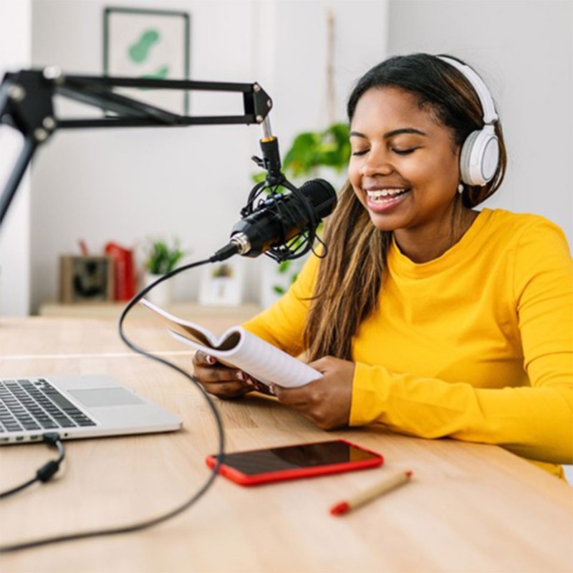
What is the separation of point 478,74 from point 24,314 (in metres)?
2.50

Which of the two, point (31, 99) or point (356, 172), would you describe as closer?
point (31, 99)

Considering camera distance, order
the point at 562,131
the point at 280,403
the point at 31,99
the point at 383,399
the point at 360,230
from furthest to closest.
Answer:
the point at 562,131 > the point at 360,230 > the point at 280,403 > the point at 383,399 > the point at 31,99

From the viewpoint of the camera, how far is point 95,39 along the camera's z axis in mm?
3701

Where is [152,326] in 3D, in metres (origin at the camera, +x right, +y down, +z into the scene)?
(-0.39, 0.12, 2.40)

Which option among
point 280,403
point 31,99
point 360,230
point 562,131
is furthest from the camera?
point 562,131

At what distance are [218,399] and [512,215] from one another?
59 centimetres

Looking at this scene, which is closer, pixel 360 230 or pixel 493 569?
pixel 493 569

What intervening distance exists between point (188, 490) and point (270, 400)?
19.3 inches

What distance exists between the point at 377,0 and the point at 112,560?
328 cm

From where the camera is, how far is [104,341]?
2035 millimetres

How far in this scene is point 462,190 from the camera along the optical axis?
1479mm

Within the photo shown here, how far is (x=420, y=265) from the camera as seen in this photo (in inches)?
57.8

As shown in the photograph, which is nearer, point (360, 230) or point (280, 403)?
point (280, 403)

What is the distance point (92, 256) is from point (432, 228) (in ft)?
7.89

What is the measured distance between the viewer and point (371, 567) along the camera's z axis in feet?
2.24

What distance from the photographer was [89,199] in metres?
3.74

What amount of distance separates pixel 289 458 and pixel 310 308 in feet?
2.07

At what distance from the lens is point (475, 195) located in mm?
1501

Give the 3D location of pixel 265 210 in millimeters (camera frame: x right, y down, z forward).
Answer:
(-26, -95, 1036)

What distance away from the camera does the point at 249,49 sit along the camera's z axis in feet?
12.6

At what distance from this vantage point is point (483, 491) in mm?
889

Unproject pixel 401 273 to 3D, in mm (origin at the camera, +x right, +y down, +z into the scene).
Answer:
(207, -23, 1497)
